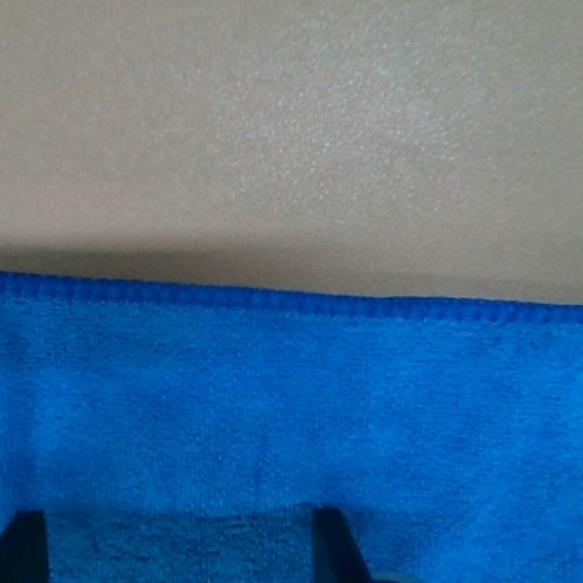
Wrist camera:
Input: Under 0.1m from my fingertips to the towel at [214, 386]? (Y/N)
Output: Y
